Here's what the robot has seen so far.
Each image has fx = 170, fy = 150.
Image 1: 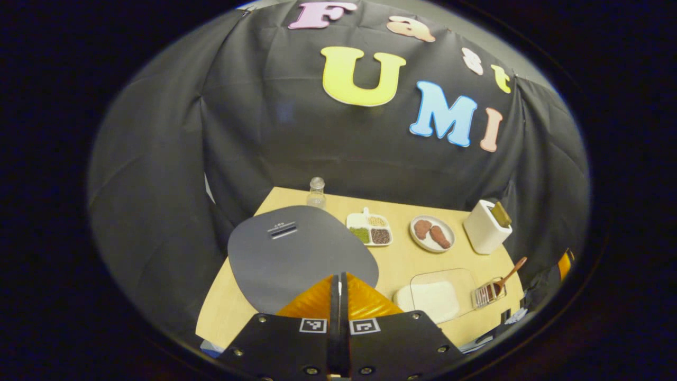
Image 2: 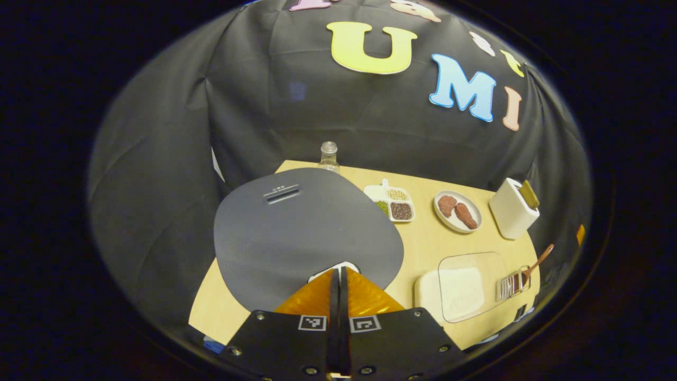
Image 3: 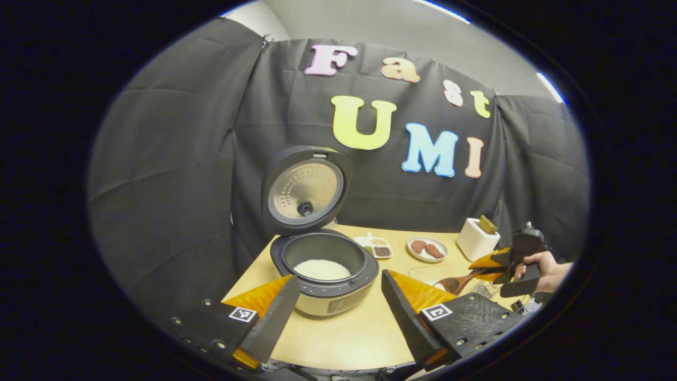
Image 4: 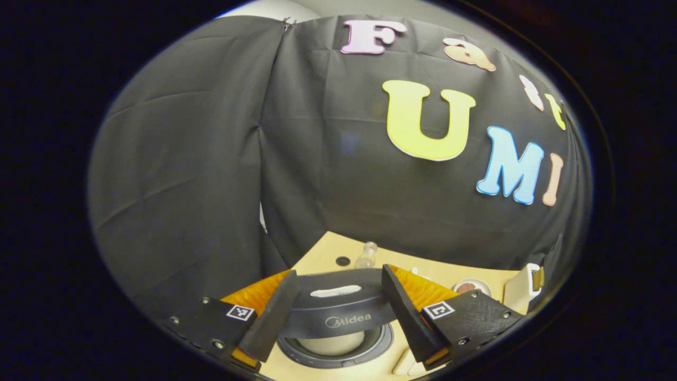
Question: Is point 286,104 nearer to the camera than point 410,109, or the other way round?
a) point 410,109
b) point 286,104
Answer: a

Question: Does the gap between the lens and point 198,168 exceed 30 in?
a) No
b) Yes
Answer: a

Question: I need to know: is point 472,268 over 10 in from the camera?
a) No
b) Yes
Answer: b

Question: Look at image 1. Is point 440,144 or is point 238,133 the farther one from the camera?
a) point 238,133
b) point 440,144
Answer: b

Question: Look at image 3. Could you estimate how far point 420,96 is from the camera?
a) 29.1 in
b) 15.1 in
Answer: a

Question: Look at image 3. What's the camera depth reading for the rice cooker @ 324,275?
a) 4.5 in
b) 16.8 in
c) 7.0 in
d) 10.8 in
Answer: b

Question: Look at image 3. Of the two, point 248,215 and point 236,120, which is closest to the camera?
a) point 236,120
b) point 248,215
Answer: a

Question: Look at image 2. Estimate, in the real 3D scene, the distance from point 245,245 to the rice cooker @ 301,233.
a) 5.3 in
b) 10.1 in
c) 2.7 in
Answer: c

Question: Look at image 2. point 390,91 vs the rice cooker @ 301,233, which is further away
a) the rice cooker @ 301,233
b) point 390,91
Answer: b

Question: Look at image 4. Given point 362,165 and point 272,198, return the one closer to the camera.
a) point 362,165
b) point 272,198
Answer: a

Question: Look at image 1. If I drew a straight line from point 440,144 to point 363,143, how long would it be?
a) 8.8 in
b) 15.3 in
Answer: b

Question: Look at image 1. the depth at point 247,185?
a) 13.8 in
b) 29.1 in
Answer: b

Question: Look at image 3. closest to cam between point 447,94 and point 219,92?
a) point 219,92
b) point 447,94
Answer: a

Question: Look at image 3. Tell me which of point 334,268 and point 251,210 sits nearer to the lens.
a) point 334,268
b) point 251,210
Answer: a

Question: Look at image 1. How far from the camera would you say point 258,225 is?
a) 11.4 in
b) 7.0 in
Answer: a

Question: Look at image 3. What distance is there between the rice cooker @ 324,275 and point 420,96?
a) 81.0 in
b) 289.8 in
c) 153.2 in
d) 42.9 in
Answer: d

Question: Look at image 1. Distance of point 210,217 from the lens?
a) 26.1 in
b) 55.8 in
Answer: a

